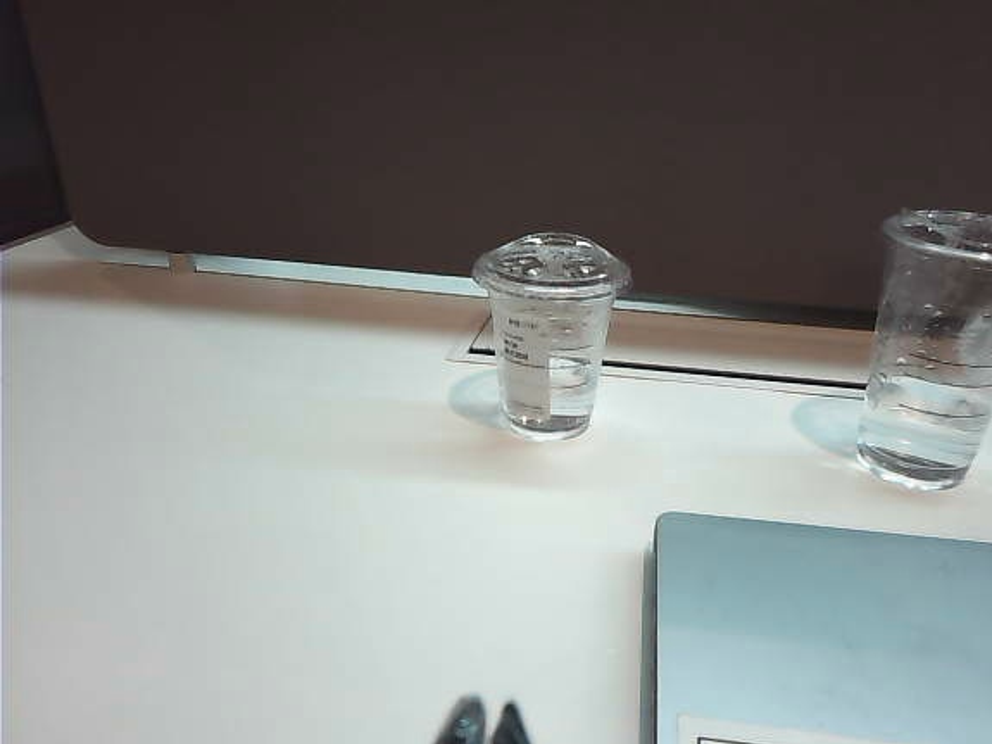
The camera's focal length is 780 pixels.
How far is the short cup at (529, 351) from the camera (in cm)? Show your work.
Real size ≈ 13.0 cm
Endpoints: (509, 426), (562, 233)
Apparent size = √((562 - 509)² + (426 - 233)²) = 200 px
Distance from the camera = focal length · real size / apparent size = 780 · 13.0 / 200 = 50.7 cm
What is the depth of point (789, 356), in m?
0.648
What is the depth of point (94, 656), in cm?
32.0
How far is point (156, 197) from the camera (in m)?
0.737
